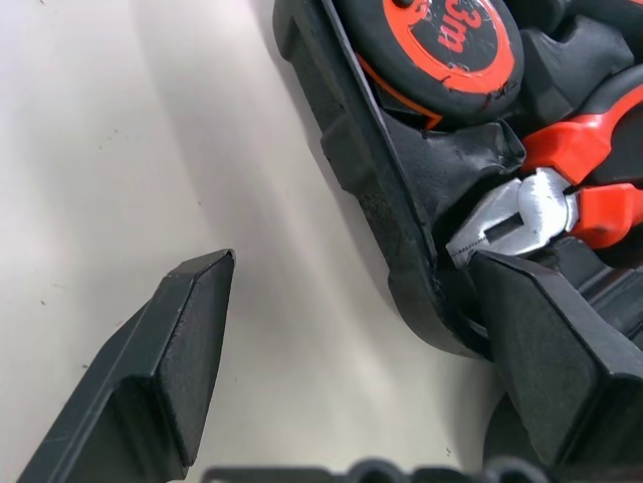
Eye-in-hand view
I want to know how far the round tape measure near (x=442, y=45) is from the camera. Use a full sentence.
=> The round tape measure near (x=442, y=45) appears at a camera distance of 10.5 cm.
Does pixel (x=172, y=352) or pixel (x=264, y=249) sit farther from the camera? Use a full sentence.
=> Measured from the camera, the farther of pixel (x=172, y=352) and pixel (x=264, y=249) is pixel (x=264, y=249).
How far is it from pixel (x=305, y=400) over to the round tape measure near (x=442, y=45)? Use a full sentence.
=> The distance separating pixel (x=305, y=400) and the round tape measure near (x=442, y=45) is roughly 10.1 cm.
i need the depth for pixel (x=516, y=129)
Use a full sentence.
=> In this image, the depth of pixel (x=516, y=129) is roughly 13.0 cm.
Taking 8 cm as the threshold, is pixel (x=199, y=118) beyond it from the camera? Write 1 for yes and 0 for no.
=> 1
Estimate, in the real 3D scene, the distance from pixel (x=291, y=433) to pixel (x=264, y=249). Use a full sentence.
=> The distance from pixel (x=291, y=433) to pixel (x=264, y=249) is 4.8 cm.
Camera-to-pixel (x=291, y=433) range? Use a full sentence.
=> The photo places pixel (x=291, y=433) at a depth of 10.0 cm.
